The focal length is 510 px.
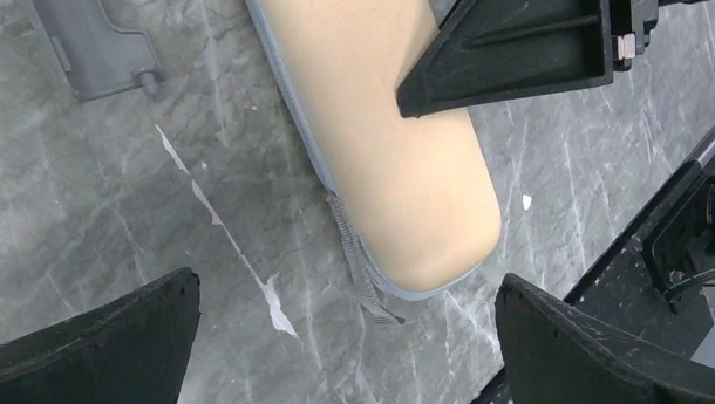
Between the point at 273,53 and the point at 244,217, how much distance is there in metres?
0.07

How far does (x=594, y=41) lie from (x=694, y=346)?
34.3cm

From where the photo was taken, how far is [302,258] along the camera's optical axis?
0.25 m

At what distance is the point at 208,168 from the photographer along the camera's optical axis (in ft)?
0.75

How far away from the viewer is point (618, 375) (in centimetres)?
7.5

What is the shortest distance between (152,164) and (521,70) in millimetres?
156

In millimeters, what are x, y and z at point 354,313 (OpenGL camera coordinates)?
(-1, -57, -259)

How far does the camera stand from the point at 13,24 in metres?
0.20

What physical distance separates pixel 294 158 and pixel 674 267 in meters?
0.32

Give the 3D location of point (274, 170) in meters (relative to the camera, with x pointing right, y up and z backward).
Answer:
(-0.039, 0.015, -0.243)

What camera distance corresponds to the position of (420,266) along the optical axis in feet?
0.72

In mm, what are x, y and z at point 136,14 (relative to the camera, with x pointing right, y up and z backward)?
(-94, 79, -218)

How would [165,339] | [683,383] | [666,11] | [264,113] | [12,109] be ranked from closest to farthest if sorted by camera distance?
[683,383] → [165,339] → [12,109] → [264,113] → [666,11]

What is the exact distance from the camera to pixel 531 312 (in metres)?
0.12

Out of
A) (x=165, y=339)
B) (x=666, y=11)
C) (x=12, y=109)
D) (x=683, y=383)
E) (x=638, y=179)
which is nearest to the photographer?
(x=683, y=383)

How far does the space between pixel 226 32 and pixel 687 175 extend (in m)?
0.39

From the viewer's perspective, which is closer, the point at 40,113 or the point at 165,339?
the point at 165,339

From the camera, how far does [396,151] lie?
213 mm

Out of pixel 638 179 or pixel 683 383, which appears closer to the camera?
pixel 683 383

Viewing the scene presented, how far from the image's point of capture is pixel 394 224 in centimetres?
21.6

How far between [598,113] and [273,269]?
0.27 m

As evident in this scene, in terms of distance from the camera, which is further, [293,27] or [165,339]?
[293,27]

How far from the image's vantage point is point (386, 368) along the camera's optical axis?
26.6cm
